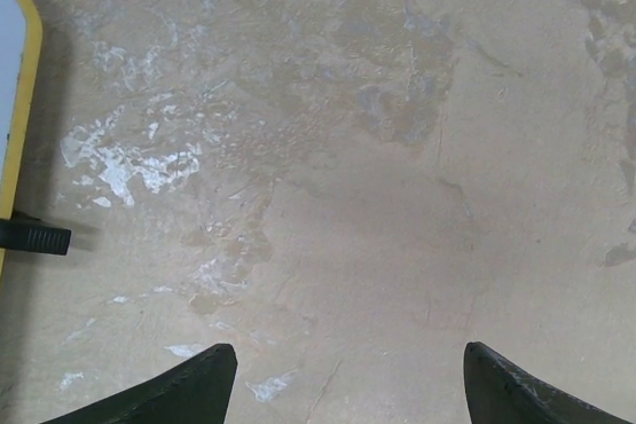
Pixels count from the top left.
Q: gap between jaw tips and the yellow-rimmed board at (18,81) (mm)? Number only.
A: 194
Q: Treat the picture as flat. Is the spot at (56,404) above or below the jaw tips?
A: below
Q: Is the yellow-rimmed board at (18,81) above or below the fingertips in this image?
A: above
